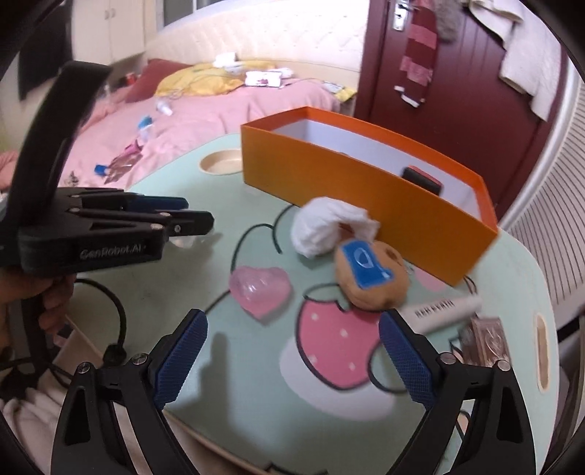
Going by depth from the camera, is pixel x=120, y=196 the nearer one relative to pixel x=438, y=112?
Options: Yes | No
Yes
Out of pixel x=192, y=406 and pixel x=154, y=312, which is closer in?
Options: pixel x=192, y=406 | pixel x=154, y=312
pixel x=192, y=406
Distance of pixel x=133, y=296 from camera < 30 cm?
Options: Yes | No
Yes
